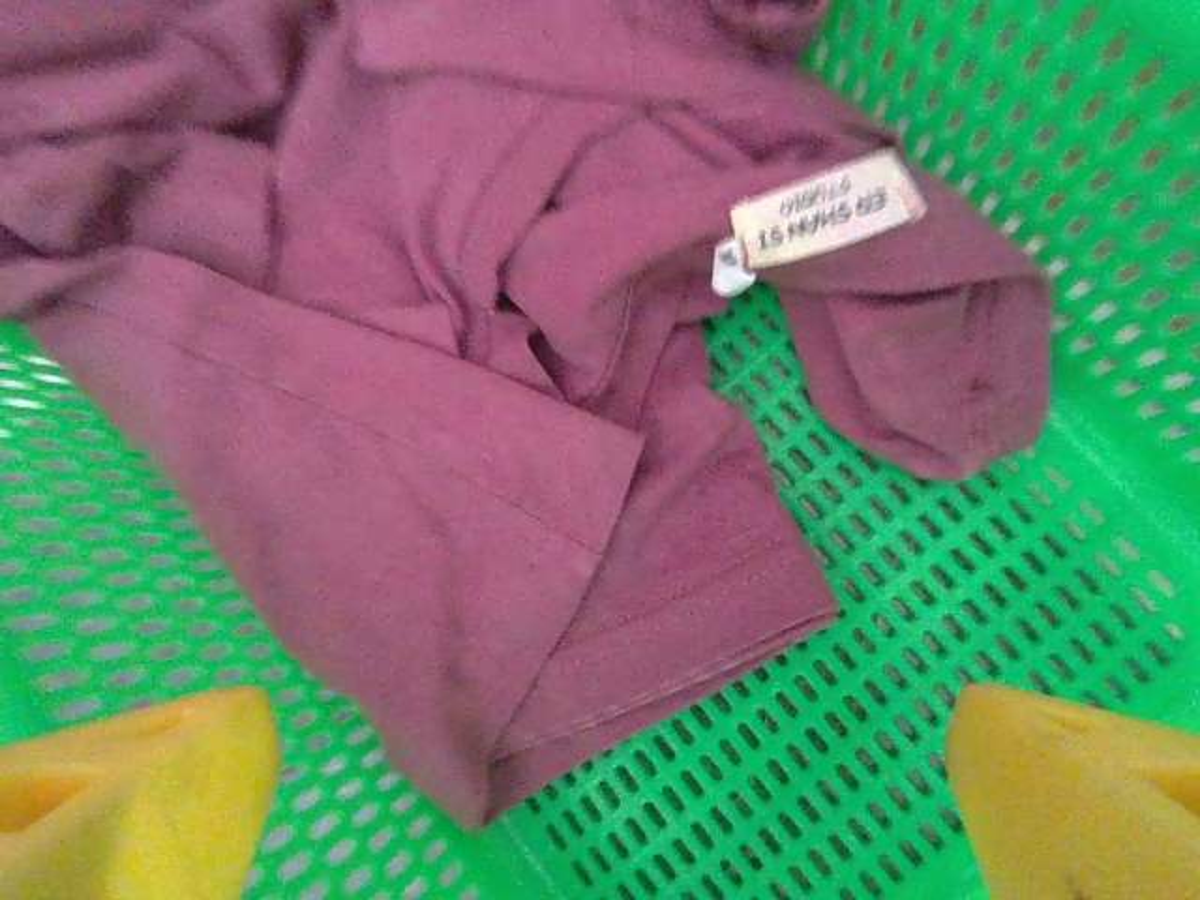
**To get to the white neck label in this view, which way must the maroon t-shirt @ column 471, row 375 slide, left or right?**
Right.

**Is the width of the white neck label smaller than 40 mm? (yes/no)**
Yes.

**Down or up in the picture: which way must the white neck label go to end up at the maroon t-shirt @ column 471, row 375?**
Down.

